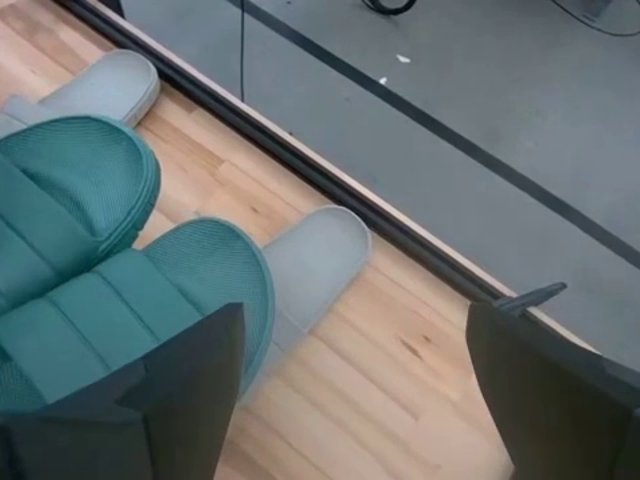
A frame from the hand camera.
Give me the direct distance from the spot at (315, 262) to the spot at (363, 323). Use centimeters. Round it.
About 8 centimeters
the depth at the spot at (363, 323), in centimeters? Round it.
About 43 centimeters
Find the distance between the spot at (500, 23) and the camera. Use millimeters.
About 2035 millimeters
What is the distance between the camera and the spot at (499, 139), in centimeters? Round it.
About 172 centimeters
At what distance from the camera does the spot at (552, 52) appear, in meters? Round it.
About 2.00 meters
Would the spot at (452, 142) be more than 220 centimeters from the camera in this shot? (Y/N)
N
